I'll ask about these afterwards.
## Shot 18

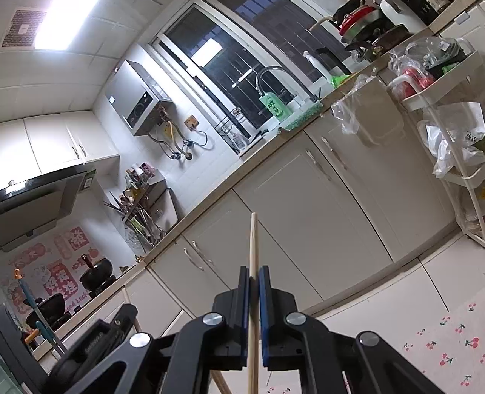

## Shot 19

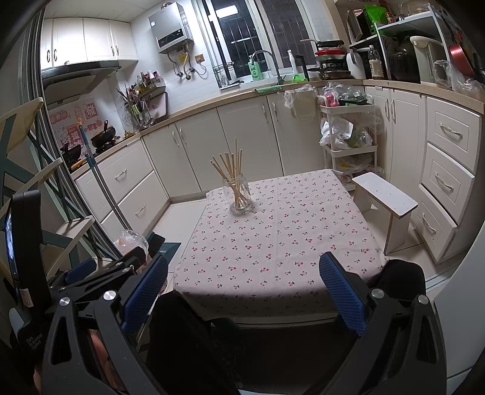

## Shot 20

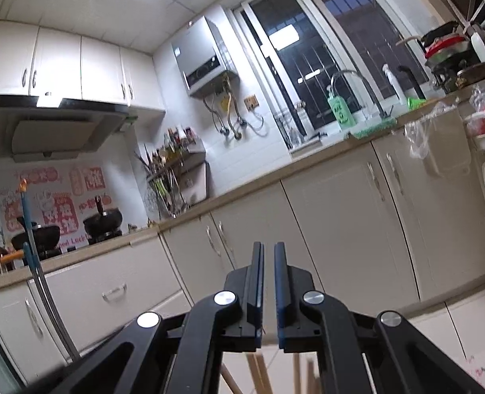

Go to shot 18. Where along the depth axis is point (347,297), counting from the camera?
94.1 cm.
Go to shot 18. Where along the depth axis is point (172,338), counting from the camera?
7.0 cm.
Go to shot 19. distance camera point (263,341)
58.5 cm.
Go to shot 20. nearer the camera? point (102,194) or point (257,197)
Point (257,197).
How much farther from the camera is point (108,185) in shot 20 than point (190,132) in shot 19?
31.5 cm.
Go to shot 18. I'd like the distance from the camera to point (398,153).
68.8 cm.
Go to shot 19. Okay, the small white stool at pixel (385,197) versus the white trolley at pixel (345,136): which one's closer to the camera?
The small white stool.
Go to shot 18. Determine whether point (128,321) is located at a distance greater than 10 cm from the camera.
Yes.
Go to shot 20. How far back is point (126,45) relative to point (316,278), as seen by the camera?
72.2 cm.
